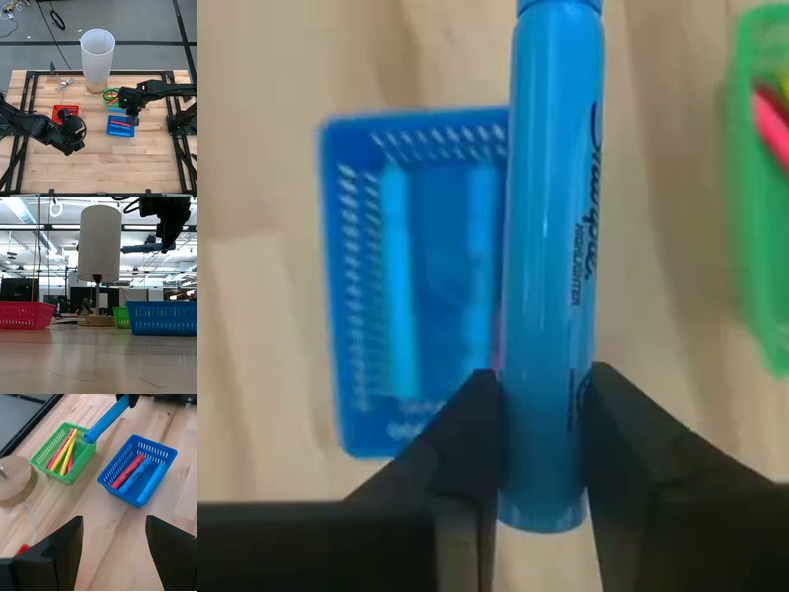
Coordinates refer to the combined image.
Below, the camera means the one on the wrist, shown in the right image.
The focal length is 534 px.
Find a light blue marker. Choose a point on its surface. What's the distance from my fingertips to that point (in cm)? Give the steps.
Where the fingertips would meet: at (532, 391), depth ≈ 10.9 cm
Light blue marker: at (548, 247), depth ≈ 9.0 cm
Forward = object depth - fingertip depth = 9.0 - 10.9 = -1.9 cm
Right of the fingertips ≈ 0.1 cm
Down from the fingertips ≈ -2.7 cm
Distance = √(forward² + right² + down²) = √((-1.9)² + 0.1² + (-2.7)²) = 3.3 cm
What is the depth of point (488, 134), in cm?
24.1
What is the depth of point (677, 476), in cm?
6.3
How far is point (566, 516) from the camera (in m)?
0.092
